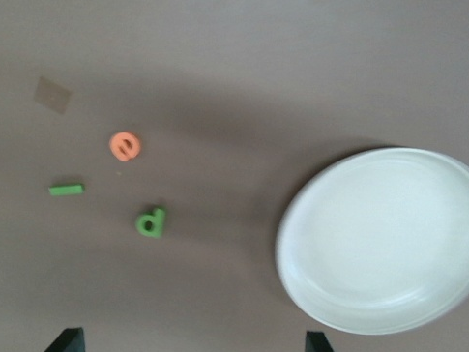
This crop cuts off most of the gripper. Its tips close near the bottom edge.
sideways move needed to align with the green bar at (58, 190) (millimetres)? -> 148 mm to the left
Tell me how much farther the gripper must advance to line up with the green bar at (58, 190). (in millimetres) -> about 209 mm
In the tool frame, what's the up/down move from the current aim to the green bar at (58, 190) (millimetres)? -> 47 mm up
